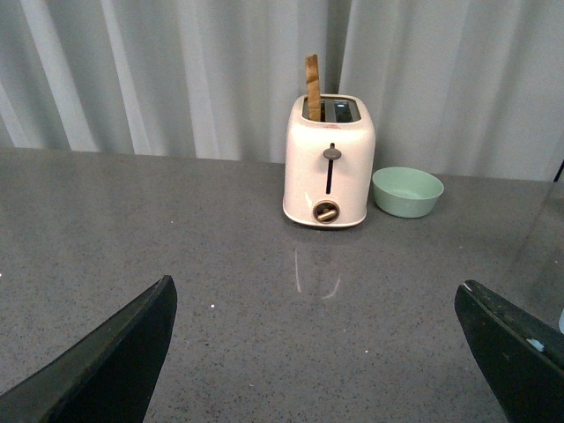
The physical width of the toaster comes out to 12.5 cm.
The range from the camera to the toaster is 46.2 cm.
